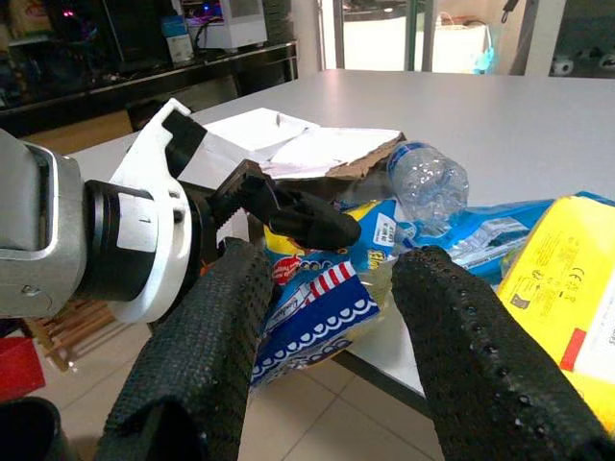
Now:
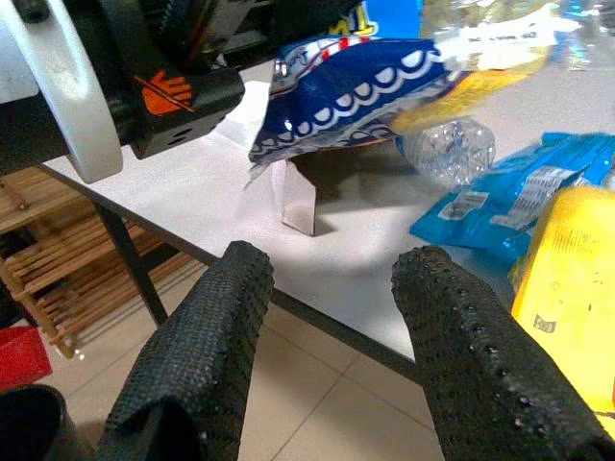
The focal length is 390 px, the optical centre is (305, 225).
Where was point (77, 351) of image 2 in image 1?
[71, 363]
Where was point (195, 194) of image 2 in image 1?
hidden
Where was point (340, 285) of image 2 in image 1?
hidden
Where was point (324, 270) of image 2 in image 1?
hidden
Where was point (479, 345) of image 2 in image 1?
on the gripper
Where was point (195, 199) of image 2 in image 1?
hidden
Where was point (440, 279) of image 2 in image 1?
on the gripper
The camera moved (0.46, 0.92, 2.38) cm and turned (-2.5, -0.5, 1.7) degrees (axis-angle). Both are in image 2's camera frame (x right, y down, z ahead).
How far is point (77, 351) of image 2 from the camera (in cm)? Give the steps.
Same point in image 1: (71, 363)
Lens distortion: small
Without the rotation = (71, 363) rotated by (2.5, 0.5, -1.7) degrees = (83, 350)
Parallax in x = 83 - 77 = 6 px, too small to triangulate
Estimated depth ~ 108.6 cm
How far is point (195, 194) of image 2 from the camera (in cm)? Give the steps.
Same point in image 1: hidden, so can't triangulate
Estimated depth ~ 33.9 cm
